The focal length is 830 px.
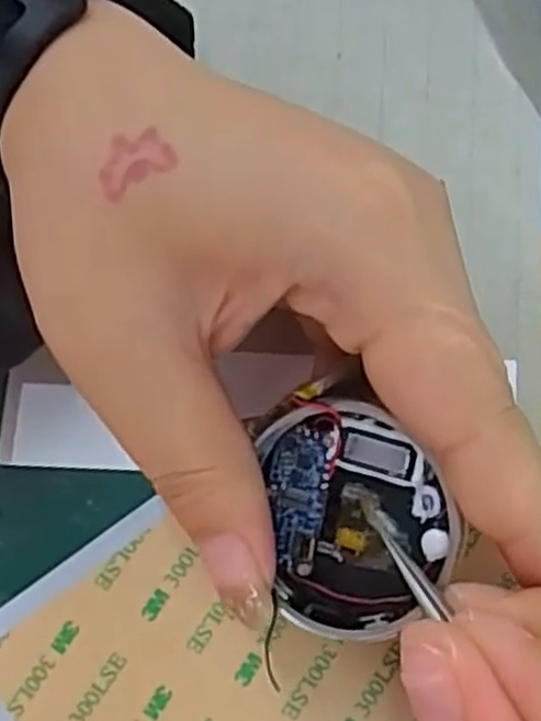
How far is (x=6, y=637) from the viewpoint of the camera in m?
0.20

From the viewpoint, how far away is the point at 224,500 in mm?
151

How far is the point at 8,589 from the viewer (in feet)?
0.67

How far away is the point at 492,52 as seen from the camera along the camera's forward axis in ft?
0.72

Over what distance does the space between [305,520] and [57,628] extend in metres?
0.07

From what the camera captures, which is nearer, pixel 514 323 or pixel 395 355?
pixel 395 355

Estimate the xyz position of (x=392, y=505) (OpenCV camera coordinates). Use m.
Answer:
(0.024, 0.028, 0.155)

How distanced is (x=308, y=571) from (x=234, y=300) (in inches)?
2.12

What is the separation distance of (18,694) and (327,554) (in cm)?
8.4

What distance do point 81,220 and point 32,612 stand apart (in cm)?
9.9

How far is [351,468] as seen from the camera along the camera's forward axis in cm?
15.4

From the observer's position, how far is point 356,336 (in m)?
0.14

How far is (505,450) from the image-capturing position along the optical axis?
0.434ft

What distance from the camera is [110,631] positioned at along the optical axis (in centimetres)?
19.6

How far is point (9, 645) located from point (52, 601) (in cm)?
1.3

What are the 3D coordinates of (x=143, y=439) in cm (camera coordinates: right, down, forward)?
(-2.1, 1.4, 15.0)

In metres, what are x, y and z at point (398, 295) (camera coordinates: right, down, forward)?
(0.021, -0.010, 0.133)

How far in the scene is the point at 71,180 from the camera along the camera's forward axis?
15.0 centimetres
